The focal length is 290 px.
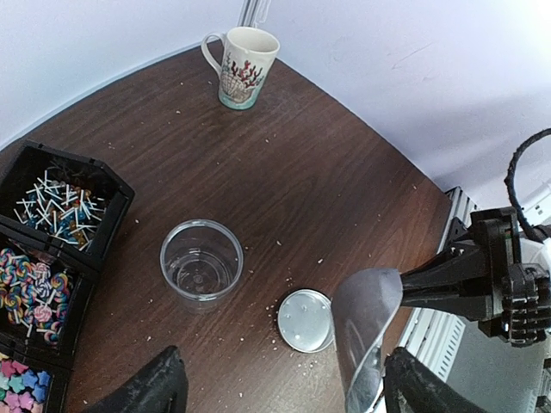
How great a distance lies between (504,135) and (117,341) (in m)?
0.802

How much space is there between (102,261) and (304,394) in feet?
0.997

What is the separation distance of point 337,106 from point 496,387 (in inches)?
28.37

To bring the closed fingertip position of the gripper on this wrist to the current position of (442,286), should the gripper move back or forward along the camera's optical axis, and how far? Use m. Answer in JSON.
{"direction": "forward", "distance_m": 0.095}

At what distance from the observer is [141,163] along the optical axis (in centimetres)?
41.2

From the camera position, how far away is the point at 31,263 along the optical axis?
274 millimetres

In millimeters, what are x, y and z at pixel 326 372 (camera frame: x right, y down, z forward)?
(60, 215, 352)

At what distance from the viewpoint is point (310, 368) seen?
349mm

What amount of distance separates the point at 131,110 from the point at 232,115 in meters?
0.190

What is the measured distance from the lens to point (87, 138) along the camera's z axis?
0.399m

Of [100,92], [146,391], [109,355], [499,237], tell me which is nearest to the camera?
[146,391]

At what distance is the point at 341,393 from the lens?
343 millimetres

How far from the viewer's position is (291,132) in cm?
54.4

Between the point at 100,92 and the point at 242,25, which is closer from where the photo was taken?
the point at 100,92

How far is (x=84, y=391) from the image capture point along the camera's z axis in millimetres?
245

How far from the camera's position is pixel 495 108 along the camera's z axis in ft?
1.585

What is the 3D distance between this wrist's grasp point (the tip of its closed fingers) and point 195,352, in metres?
0.274

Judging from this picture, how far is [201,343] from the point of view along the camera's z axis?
1.064ft

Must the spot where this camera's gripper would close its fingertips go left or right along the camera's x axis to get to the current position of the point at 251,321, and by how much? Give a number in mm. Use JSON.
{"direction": "left", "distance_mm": 42}

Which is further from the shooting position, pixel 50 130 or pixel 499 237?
pixel 50 130

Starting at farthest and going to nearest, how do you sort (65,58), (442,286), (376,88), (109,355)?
(376,88) > (65,58) > (109,355) > (442,286)

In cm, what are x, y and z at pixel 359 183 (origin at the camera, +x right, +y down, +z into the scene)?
(14.5, -6.0, 53.6)

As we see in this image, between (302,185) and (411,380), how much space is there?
43.1 centimetres

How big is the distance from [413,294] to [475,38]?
552mm

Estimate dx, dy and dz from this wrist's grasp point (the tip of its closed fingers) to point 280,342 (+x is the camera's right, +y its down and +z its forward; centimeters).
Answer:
(-0.5, 11.4, 26.3)

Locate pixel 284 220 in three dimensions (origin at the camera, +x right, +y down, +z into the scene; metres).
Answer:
(0.002, 0.008, 0.445)

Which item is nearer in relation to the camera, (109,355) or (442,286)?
(442,286)
